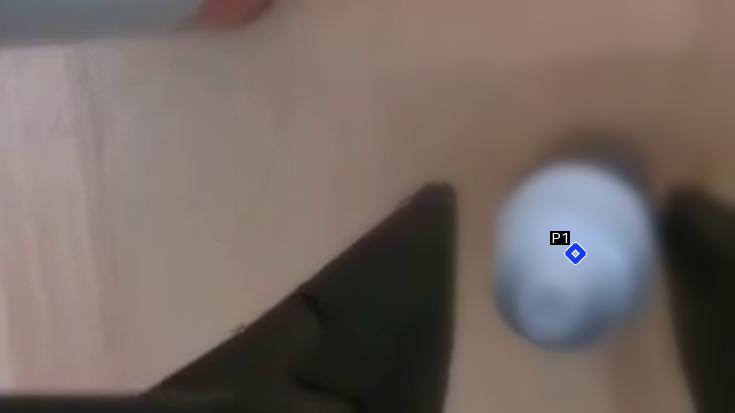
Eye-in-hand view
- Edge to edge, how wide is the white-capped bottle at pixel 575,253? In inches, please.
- The white-capped bottle at pixel 575,253: about 0.7 inches.
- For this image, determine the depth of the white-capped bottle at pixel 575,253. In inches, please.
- Approximately 3.4 inches.
